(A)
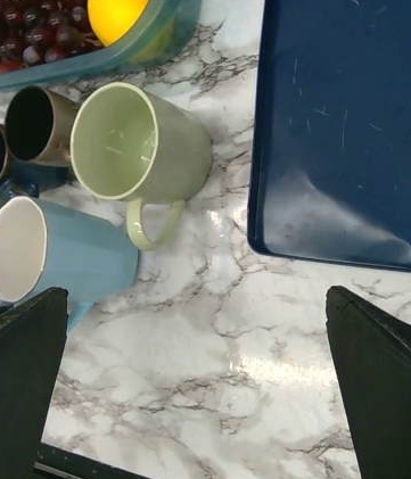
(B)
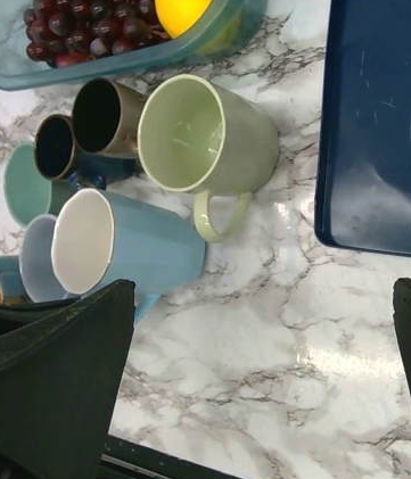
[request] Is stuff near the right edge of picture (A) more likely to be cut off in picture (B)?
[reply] yes
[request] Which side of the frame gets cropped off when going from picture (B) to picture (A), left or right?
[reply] left
